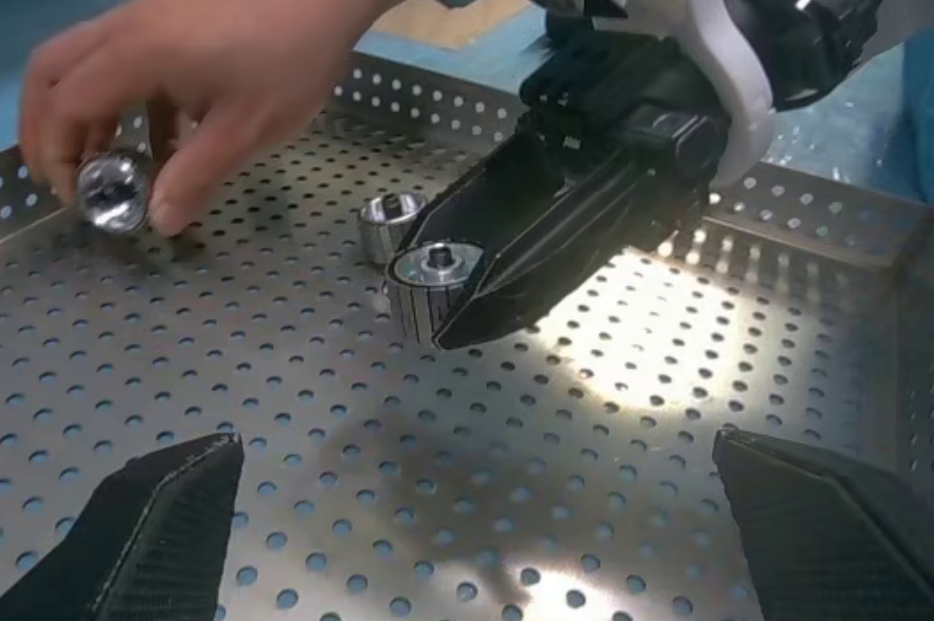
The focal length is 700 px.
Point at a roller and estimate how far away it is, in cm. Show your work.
Location: (114, 188)
Edge pixels: (105, 230), (122, 145)
Span in pixels = √((122 - 105)² + (230 - 145)²) = 87 px
True span ≈ 3.9 cm
Distance from the camera = focal length · true span / span in pixels = 700 · 3.9 / 87 = 31.4 cm
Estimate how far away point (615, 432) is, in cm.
25.9
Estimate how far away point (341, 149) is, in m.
0.417
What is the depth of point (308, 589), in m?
0.205
